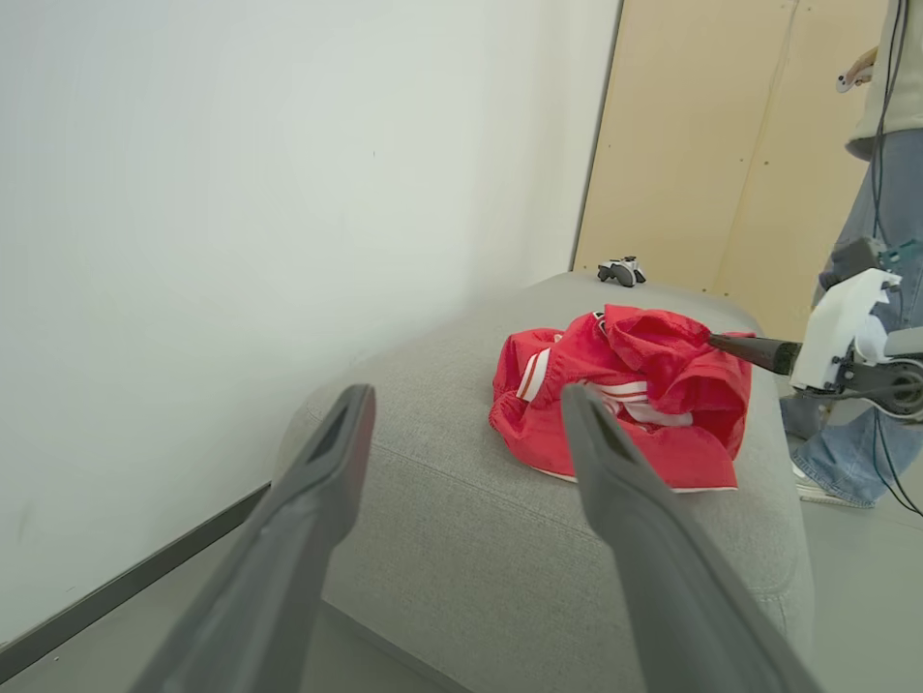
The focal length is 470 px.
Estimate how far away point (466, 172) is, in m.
1.203
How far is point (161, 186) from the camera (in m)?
0.588
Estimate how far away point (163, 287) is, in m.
0.632
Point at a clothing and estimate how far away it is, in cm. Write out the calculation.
Position in the image: (630, 350)
Edge pixels: (494, 382), (747, 408)
Span in pixels = sqrt((747 - 494)**2 + (408 - 382)**2) = 254 px
True span ~ 25.5 cm
Depth = focal length * true span / span in pixels = 470 * 25.5 / 254 = 47.2 cm
